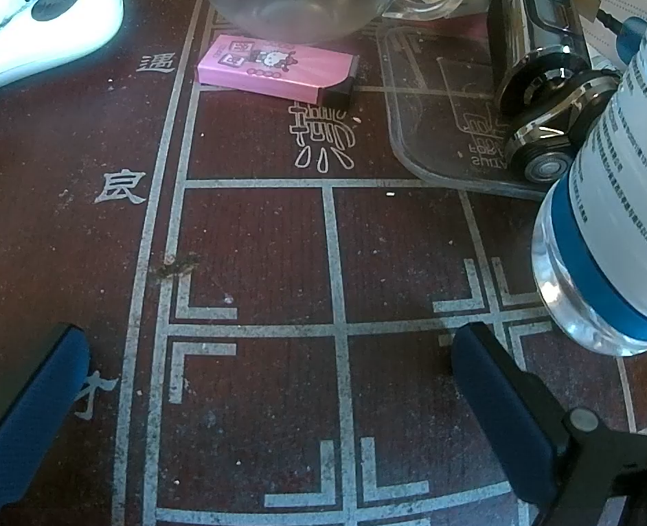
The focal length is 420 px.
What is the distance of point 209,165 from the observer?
0.518ft

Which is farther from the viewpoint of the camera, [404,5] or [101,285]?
[404,5]

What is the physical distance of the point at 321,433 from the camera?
11.4 centimetres

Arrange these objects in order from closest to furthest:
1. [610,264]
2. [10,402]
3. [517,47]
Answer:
1. [10,402]
2. [610,264]
3. [517,47]

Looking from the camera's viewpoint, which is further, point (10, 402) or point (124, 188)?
point (124, 188)

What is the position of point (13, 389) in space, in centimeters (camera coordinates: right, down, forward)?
(-6.8, 3.1, 7.4)

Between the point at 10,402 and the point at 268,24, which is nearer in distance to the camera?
the point at 10,402

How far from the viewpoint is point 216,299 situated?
0.430 ft

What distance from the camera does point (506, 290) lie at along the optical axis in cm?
14.1

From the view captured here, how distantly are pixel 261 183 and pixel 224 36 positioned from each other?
0.301ft

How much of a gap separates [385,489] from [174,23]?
0.823 ft

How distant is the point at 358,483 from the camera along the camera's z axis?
10.7 cm

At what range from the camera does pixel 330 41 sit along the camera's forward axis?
0.20 m

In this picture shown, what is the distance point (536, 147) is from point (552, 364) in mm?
79

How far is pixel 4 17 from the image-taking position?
5.73 inches

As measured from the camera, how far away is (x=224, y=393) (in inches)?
4.60

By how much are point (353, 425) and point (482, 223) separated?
89 mm

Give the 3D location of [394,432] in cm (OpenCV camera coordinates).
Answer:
(2.1, 4.9, 11.5)

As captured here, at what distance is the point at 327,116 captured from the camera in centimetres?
17.6

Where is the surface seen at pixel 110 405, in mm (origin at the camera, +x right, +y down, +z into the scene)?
(-61, 44, 110)

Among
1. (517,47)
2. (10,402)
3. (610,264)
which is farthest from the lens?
(517,47)

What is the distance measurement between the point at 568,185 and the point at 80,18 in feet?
0.73

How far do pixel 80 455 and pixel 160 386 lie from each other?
3.4cm
